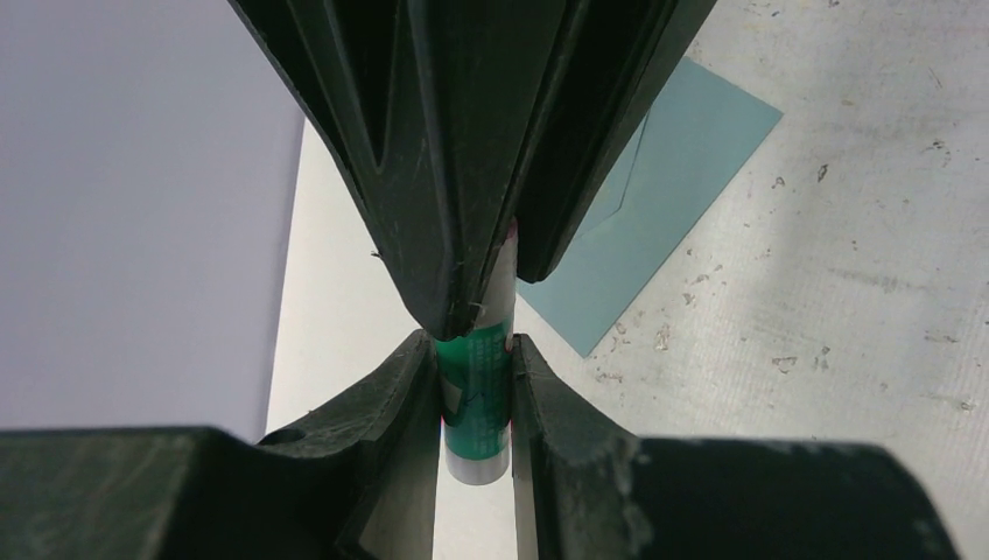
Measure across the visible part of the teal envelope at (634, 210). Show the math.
True size ≈ 21.8 cm
Edges: (548, 321), (733, 86)
Apparent size = √((733 - 548)² + (321 - 86)²) = 299 px
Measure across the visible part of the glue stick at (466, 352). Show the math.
True size ≈ 1.7 cm
Edges: (437, 351), (509, 354)
Apparent size = √((509 - 437)² + (354 - 351)²) = 72 px
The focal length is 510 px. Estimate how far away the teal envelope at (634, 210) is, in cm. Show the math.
Depth = focal length × true size / apparent size = 510 × 21.8 / 299 = 37.2 cm
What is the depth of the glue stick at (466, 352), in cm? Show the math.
Depth = focal length × true size / apparent size = 510 × 1.7 / 72 = 12.0 cm
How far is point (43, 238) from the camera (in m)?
0.445
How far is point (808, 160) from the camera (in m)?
0.313
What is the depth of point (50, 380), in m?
0.477
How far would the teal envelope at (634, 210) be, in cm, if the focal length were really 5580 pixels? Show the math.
Depth = focal length × true size / apparent size = 5580 × 21.8 / 299 = 406.8 cm
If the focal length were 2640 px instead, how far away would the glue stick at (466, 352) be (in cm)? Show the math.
Depth = focal length × true size / apparent size = 2640 × 1.7 / 72 = 62.3 cm
